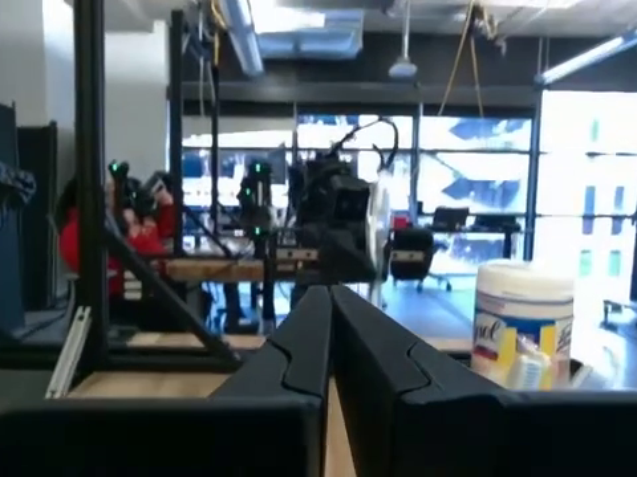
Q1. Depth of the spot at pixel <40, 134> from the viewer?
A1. around 3.31 metres

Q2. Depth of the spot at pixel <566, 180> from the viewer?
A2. around 4.67 metres

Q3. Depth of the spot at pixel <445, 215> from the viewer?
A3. around 3.98 metres

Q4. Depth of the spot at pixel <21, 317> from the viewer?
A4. around 3.20 metres

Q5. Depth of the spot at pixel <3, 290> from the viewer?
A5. around 3.00 metres

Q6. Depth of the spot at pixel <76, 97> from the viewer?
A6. around 0.62 metres

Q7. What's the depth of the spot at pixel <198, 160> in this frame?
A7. around 3.64 metres

